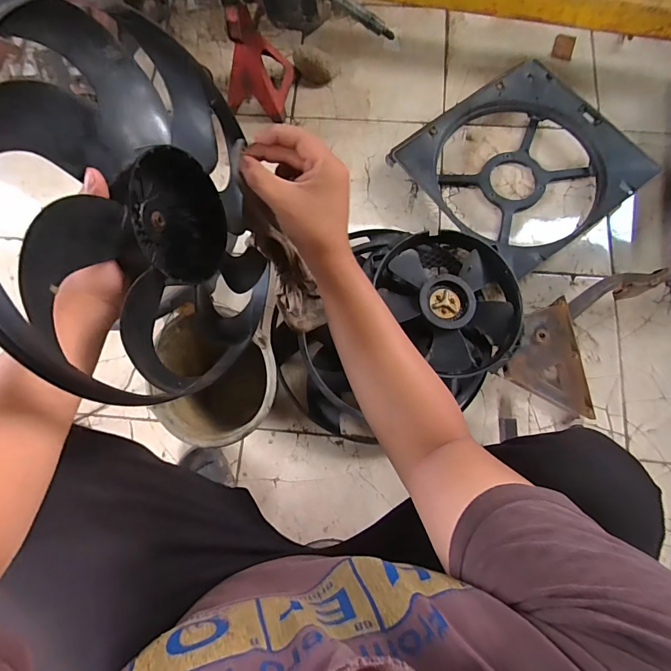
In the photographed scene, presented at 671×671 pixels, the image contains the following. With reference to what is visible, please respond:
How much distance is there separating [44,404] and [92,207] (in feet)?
0.59

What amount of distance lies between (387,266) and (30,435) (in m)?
0.60

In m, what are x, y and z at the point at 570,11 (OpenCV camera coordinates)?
(0.535, -0.736, 0.816)

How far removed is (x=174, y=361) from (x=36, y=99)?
0.54 m

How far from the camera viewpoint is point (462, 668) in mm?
228

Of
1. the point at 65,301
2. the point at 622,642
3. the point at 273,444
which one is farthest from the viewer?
the point at 273,444

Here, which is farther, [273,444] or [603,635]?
[273,444]

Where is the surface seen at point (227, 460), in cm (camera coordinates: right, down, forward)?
(-22.0, 25.9, 82.7)

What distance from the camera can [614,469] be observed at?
371 mm

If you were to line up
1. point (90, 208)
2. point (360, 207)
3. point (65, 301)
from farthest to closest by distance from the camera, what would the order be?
point (360, 207) > point (65, 301) > point (90, 208)

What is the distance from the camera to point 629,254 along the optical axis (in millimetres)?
898

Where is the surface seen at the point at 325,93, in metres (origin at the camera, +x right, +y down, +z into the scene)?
(-0.023, -0.636, 0.997)

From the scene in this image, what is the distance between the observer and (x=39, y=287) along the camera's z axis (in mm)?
296

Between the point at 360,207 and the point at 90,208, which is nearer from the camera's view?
the point at 90,208

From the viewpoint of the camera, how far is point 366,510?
77.5 cm

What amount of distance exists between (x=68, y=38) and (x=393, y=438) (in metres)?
0.46

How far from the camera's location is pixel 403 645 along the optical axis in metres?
0.27

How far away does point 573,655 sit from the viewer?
19.7 centimetres

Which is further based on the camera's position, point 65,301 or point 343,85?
point 343,85

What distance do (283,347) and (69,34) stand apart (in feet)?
1.98

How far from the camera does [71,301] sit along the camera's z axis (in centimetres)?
37.1

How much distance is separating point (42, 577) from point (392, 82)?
1.15 metres

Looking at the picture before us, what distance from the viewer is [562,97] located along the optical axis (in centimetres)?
85.7
